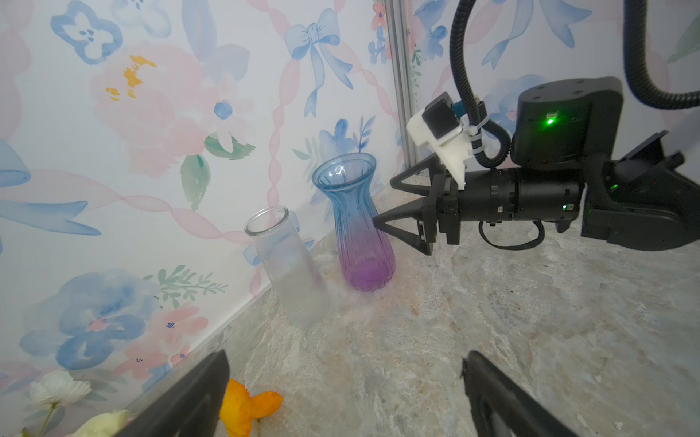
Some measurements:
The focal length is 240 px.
> distance from camera to the surface at <438, 141>?
1: 259 mm
2: 1387 mm
3: 793 mm
4: 453 mm
1
> What is the true 3D distance from the surface at <319, 389> to the surface at <438, 141>?
1: 350 mm
2: 627 mm
3: 1124 mm
4: 195 mm
1
> distance from camera to the surface at <319, 389>?
1: 356 mm
2: 217 mm
1
> Work out how far the surface at <272, 15> is from the camera's viewpoint.
1: 446 mm
2: 739 mm
1
> Camera-wise, the surface at <500, 34> or the surface at <390, 332>, which is closer?
1: the surface at <500, 34>
2: the surface at <390, 332>
2
> What distance separates the surface at <560, 263> from the camera?
1: 244 mm
2: 89 mm
3: 148 mm
4: 404 mm
4
